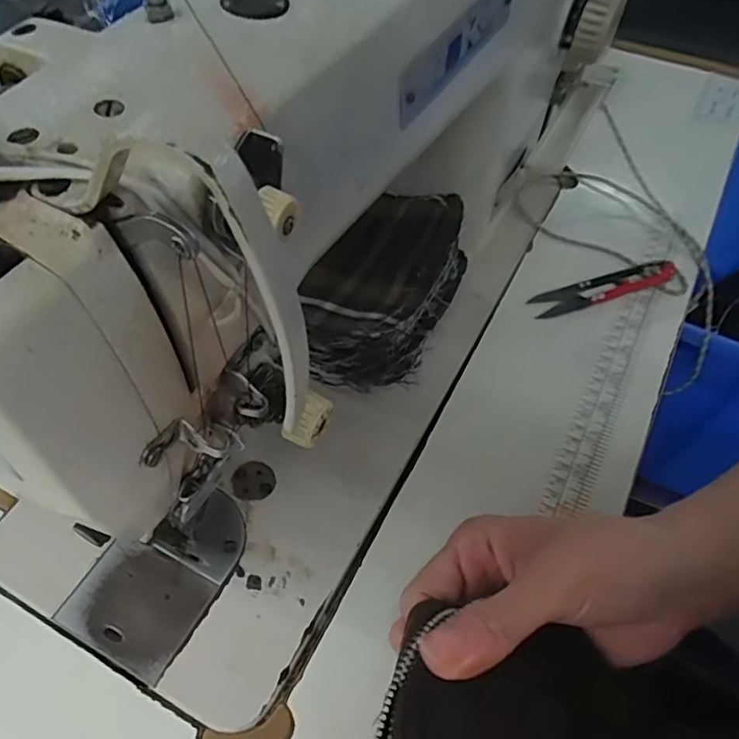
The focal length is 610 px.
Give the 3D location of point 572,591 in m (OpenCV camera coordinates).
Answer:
(0.070, 0.077, 0.210)

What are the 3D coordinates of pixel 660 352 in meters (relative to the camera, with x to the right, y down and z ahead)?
(0.189, -0.009, 0.414)

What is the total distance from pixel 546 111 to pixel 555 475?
297 millimetres

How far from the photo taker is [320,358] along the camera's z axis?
0.339 m

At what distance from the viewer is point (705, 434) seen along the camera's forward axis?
0.546 m

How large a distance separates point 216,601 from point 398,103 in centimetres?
23.8

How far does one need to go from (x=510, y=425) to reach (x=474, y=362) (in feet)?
0.173

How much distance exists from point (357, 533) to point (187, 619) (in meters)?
0.097

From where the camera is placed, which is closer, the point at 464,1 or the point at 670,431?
the point at 464,1

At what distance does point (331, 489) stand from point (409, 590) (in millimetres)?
113

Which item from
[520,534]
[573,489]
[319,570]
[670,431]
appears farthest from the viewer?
[670,431]

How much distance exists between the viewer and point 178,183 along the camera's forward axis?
0.148m

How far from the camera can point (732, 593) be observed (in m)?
0.247

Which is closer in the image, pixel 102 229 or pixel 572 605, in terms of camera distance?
pixel 102 229

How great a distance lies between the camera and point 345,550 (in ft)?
1.036

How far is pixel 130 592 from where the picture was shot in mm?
291

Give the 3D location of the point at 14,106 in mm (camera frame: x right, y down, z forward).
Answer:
(-95, -70, 161)

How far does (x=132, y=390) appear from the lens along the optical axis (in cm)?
15.4

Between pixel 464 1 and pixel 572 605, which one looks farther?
pixel 464 1

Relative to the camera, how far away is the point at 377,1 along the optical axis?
21.2 cm

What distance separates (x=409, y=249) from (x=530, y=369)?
13.0cm

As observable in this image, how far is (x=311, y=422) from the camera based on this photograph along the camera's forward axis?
211mm

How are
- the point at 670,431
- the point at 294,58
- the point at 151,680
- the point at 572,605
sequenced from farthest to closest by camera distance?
1. the point at 670,431
2. the point at 151,680
3. the point at 572,605
4. the point at 294,58
